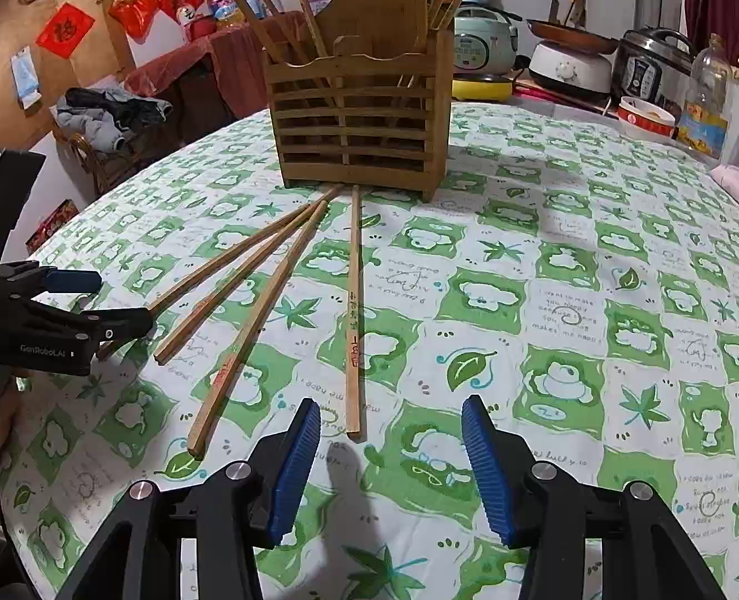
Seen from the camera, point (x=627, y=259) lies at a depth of 18.7 cm.
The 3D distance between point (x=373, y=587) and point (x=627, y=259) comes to 24.1 cm.
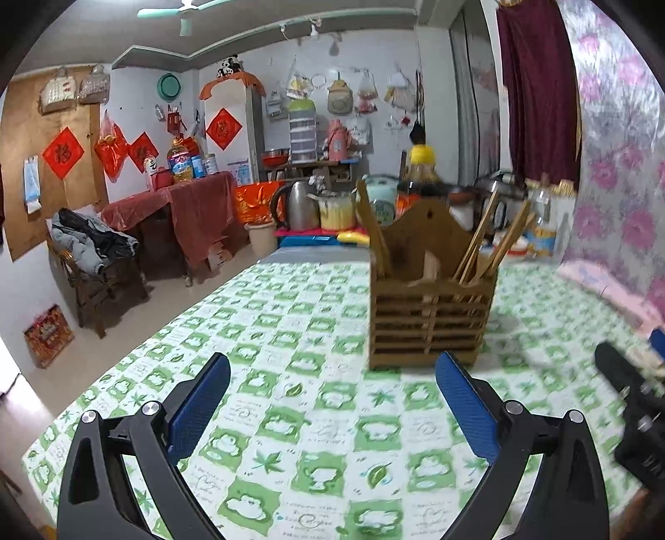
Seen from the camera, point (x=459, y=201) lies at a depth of 81.7 cm.
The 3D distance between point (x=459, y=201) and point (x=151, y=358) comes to 98.1 cm.
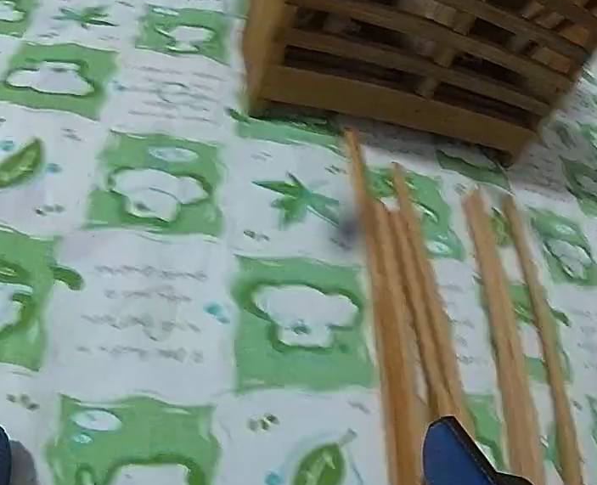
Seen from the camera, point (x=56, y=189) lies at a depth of 15.0 cm.
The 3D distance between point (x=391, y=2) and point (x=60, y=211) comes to 13.5 cm.
